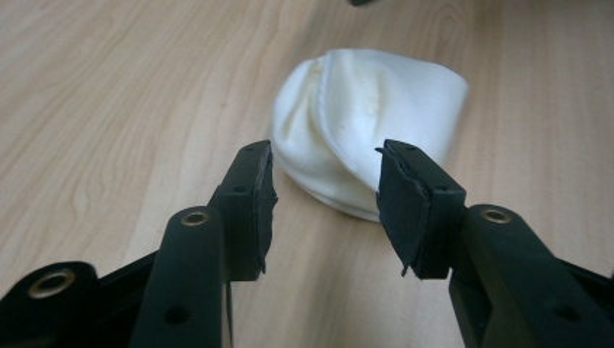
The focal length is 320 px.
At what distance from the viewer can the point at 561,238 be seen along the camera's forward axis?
0.462 feet

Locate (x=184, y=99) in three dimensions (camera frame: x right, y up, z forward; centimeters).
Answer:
(-7.4, 4.5, 19.0)

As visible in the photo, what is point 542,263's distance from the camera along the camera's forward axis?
0.173 feet

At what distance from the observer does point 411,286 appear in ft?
0.440

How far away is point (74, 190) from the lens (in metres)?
0.164

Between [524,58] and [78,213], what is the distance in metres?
0.270

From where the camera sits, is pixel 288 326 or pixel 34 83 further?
pixel 34 83

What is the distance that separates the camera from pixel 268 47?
0.209 m

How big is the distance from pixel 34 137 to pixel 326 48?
0.603ft

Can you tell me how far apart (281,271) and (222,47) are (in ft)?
0.505

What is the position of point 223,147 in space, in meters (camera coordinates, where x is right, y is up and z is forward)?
(-0.046, 0.015, 0.172)

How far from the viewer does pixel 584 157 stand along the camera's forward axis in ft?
0.525

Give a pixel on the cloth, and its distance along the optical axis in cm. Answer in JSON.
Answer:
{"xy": [377, 102], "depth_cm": 13.4}

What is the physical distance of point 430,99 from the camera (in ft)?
0.477

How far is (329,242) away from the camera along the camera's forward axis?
0.145 meters

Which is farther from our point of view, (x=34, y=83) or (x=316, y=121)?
(x=34, y=83)

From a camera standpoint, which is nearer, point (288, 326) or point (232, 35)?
point (288, 326)

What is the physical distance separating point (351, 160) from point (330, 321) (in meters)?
0.067
